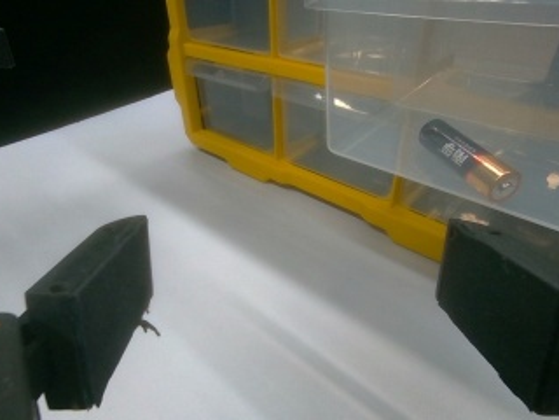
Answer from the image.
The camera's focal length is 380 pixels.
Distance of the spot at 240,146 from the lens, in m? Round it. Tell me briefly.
The spot at 240,146 appears at a camera distance of 0.39 m.
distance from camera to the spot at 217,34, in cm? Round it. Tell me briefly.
In this image, the depth of the spot at 217,34 is roughly 34 cm.
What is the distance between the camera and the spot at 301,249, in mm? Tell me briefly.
Seen from the camera, the spot at 301,249 lies at a depth of 299 mm.
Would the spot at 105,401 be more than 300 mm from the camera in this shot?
No.
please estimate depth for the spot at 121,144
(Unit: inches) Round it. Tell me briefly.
The distance between the lens and the spot at 121,144 is 18 in.
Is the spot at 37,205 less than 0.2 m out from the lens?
No.
